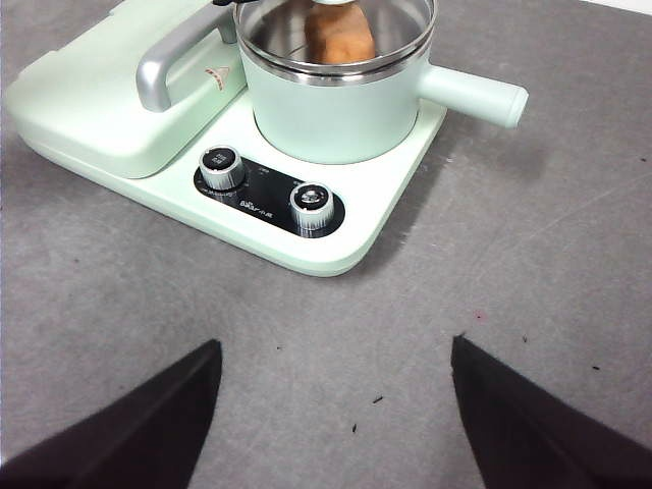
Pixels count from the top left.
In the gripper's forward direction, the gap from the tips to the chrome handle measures 0.29 m.
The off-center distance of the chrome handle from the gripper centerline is 0.14 m to the left.
